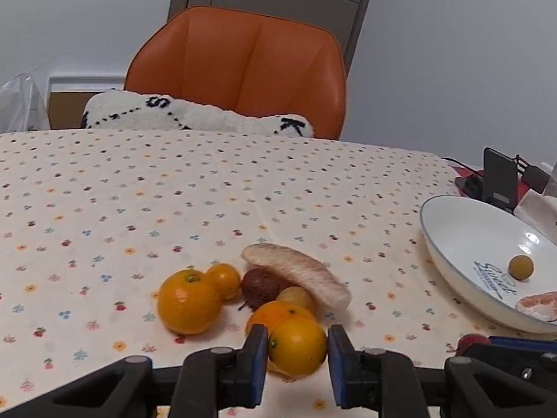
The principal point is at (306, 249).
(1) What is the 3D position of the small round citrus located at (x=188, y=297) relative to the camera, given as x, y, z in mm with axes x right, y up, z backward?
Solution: (-62, -31, -209)
